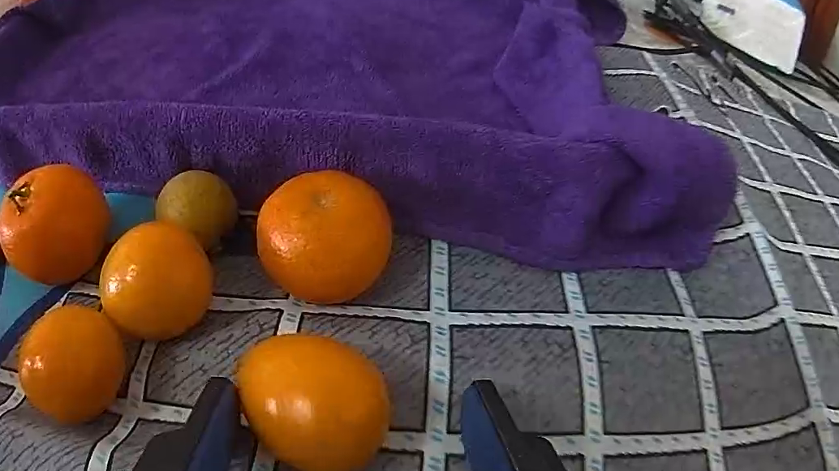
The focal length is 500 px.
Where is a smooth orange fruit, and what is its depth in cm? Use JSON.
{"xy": [316, 400], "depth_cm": 10.4}
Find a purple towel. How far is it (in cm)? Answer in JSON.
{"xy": [437, 74], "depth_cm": 21.8}
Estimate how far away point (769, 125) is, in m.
0.211
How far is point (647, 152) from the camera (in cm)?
13.1
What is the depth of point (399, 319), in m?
0.142
